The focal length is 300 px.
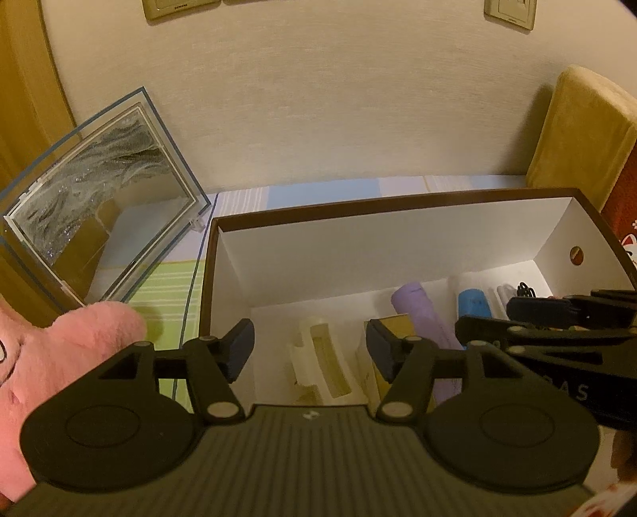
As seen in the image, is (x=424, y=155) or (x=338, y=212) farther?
(x=424, y=155)

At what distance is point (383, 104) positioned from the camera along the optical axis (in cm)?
31.5

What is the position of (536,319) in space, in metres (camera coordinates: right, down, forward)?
(0.141, 0.041, 0.142)

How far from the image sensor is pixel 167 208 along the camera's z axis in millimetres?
307

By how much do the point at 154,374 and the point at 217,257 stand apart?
0.115 meters

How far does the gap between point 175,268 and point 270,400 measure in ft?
0.585

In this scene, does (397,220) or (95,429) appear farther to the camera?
(397,220)

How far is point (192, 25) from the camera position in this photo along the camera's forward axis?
0.219 metres

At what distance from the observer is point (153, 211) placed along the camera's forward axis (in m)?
0.291

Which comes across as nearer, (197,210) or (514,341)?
(514,341)

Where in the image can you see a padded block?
(577, 135)

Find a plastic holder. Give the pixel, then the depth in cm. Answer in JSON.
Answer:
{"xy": [319, 366], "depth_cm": 20.6}

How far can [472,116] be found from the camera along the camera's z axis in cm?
32.8

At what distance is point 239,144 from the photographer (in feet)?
1.108

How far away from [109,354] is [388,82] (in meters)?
0.377

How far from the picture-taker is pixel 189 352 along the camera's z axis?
0.286 feet

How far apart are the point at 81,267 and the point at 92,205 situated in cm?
6.1

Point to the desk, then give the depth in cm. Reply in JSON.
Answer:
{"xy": [175, 275], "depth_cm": 29.9}

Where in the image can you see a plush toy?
[60,350]

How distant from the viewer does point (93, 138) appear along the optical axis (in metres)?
0.217

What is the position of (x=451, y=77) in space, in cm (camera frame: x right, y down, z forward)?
(17.2, -21.5, 28.6)
